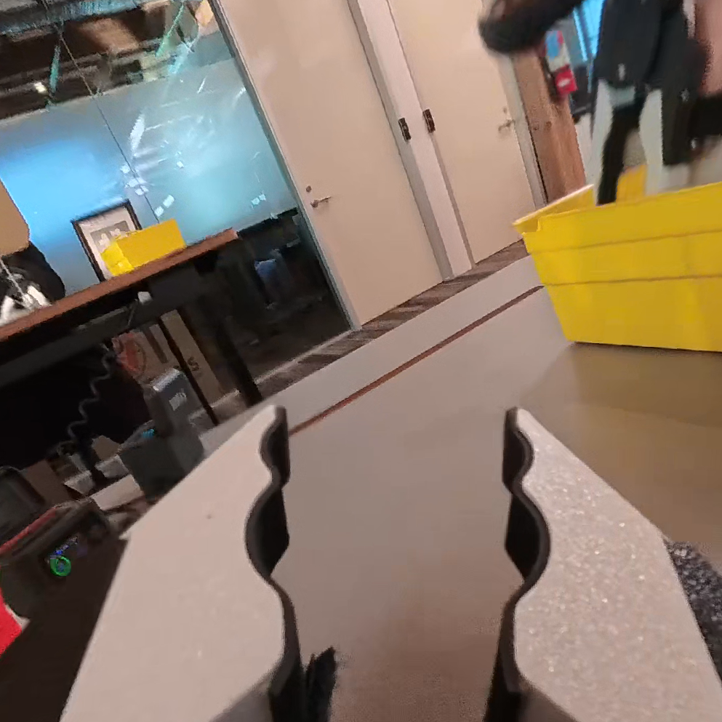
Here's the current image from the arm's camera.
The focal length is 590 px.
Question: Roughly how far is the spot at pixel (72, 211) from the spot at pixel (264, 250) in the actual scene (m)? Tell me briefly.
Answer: Close to 1.16 meters.

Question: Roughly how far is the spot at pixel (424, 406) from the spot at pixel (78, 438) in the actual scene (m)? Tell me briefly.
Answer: Close to 1.44 meters.

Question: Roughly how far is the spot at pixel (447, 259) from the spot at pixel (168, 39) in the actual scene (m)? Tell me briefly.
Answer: Close to 2.31 meters.

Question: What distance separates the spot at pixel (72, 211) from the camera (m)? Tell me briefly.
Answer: Approximately 3.71 meters.

